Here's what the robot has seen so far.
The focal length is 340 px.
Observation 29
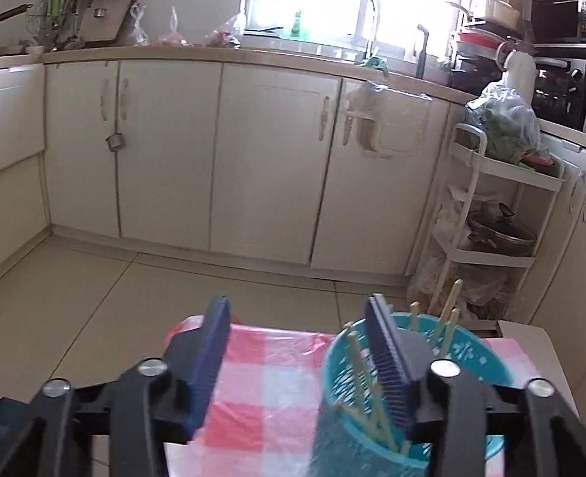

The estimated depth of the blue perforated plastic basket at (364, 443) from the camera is 5.7 inches.
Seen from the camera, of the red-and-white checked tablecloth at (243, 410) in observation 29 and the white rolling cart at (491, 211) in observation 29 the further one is the white rolling cart.
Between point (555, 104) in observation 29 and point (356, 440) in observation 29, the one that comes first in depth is point (356, 440) in observation 29.
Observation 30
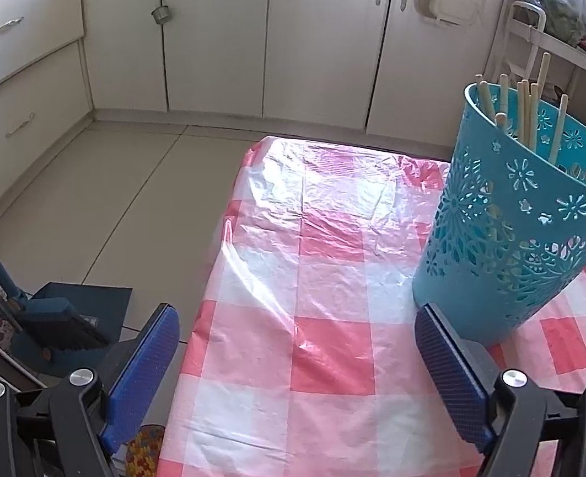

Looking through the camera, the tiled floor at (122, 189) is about 37.9 inches away.
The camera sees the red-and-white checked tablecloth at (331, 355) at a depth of 8.5 inches.
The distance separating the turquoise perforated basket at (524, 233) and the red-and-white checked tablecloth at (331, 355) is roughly 5.5 inches.
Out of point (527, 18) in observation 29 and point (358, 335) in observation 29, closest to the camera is point (358, 335) in observation 29.
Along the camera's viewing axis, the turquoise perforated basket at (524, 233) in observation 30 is 5.6 inches out.
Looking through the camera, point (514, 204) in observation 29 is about 41.8 inches away.
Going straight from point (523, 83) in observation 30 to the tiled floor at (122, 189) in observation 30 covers 41.3 inches.
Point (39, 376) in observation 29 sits 26.3 inches from the camera.
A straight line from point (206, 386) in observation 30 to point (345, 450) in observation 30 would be 3.6 inches long.
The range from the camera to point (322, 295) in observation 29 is 48.5 inches.
